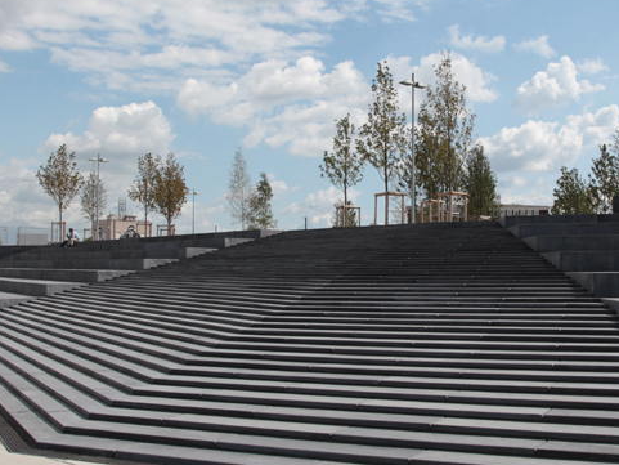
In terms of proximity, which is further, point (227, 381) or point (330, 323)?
point (330, 323)

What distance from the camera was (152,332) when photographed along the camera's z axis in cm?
1379

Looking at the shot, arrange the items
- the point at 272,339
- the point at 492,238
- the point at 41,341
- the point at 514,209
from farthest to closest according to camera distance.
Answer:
the point at 514,209 → the point at 492,238 → the point at 41,341 → the point at 272,339

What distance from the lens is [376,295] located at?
13583 mm

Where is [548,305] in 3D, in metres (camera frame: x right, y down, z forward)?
(3.71, 1.14, 11.11)

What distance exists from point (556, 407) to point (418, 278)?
7059 millimetres

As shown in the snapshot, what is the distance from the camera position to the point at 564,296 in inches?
452

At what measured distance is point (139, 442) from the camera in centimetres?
849

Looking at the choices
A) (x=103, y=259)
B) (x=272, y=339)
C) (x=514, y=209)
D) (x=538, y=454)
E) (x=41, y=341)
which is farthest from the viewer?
(x=514, y=209)

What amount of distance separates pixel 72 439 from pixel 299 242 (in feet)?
49.4

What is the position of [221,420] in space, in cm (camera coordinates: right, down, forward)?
(-98, 216, 867)

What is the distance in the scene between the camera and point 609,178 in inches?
1739

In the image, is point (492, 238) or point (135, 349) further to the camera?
point (492, 238)

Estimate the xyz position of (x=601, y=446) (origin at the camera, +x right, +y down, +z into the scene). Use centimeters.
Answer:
(271, 199, 662)

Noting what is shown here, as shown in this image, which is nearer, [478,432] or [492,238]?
[478,432]

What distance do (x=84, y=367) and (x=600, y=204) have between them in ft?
129

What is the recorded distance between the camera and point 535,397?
776 centimetres

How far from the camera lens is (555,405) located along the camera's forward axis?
7.54 metres

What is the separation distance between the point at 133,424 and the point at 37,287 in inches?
577

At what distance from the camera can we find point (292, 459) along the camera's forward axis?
24.6 ft

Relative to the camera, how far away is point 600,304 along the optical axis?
1078 centimetres

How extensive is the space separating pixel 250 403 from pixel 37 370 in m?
5.21

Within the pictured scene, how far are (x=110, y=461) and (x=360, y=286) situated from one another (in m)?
7.37
